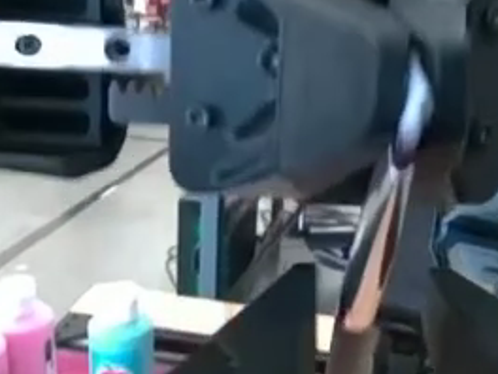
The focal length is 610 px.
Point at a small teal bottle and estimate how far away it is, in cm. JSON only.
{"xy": [119, 327], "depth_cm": 47.3}
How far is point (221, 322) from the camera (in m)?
0.75
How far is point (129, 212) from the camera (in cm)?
362.0
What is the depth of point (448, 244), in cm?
213.8
